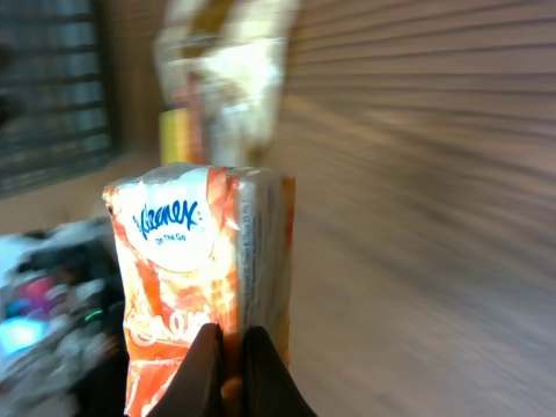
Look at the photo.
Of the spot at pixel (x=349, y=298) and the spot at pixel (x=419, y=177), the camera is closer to the spot at pixel (x=419, y=177).
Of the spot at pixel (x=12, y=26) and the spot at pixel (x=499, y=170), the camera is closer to the spot at pixel (x=499, y=170).
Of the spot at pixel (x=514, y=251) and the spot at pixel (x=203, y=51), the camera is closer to the spot at pixel (x=514, y=251).
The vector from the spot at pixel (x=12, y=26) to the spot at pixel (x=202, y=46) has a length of 0.318 metres.
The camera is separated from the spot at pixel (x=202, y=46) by 0.248 metres.
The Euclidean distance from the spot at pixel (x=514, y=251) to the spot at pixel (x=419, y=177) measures 0.047 metres.
